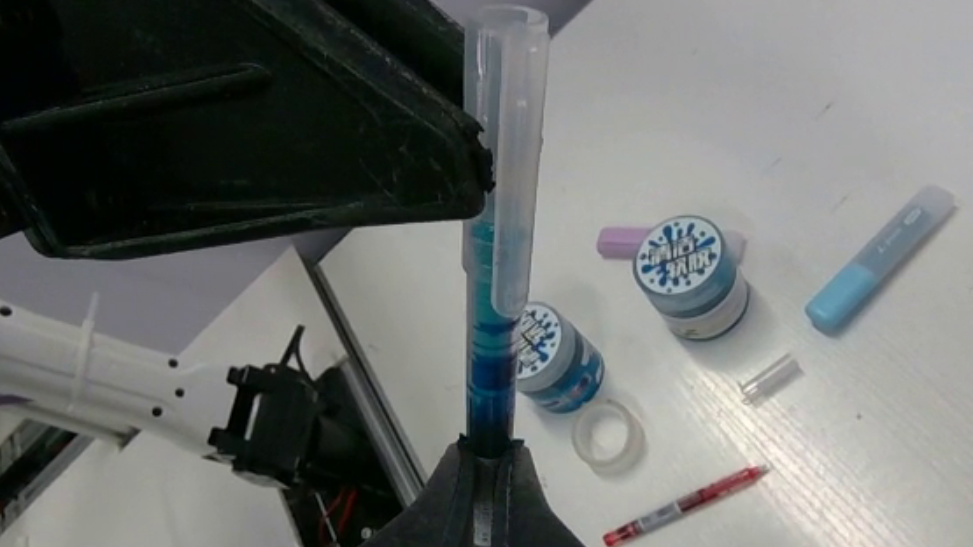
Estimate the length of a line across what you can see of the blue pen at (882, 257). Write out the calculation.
True size ≈ 12.7 cm
Opposite edges: (814, 325), (947, 193)
Size in pixels = √((947 - 814)² + (325 - 193)²) = 187 px
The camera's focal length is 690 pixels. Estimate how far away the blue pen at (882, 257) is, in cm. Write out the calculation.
Depth = focal length × true size / size in pixels = 690 × 12.7 / 187 = 46.9 cm
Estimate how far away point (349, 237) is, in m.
0.758
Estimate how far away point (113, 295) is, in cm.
73.2
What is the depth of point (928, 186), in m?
0.461
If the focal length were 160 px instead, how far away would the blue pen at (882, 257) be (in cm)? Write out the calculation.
Depth = focal length × true size / size in pixels = 160 × 12.7 / 187 = 10.9 cm
